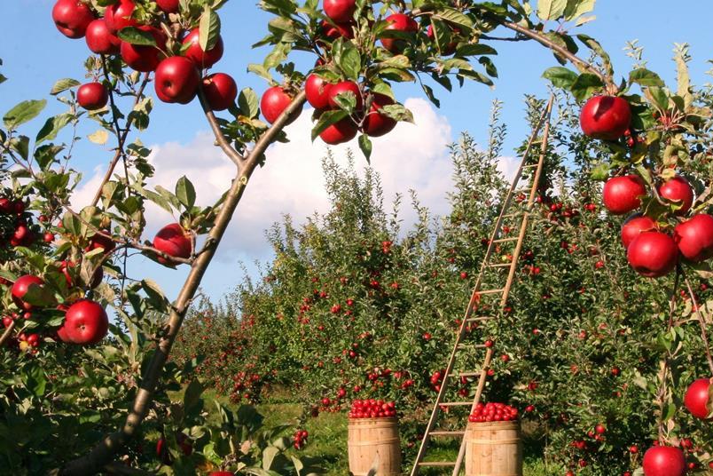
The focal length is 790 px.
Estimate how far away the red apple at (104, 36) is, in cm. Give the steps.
Endpoints: (101, 18), (101, 54)
Actual size ≈ 6.6 cm
Apparent size = 54 - 18 = 36 px
Distance = focal length × actual size / apparent size = 790 × 6.6 / 36 = 144.8 cm
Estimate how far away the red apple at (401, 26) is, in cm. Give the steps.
Endpoints: (408, 15), (384, 48)
Actual size ≈ 7.3 cm
Apparent size = √((408 - 384)² + (48 - 15)²) = 41 px
Distance = focal length × actual size / apparent size = 790 × 7.3 / 41 = 140.7 cm
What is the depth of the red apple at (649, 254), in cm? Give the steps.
Endpoints: (626, 253), (678, 253)
Actual size ≈ 8.9 cm
Apparent size = 678 - 626 = 52 px
Distance = focal length × actual size / apparent size = 790 × 8.9 / 52 = 135.2 cm
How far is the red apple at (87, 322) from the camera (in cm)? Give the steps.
Endpoints: (61, 326), (108, 326)
Actual size ≈ 8.5 cm
Apparent size = 108 - 61 = 47 px
Distance = focal length × actual size / apparent size = 790 × 8.5 / 47 = 142.9 cm
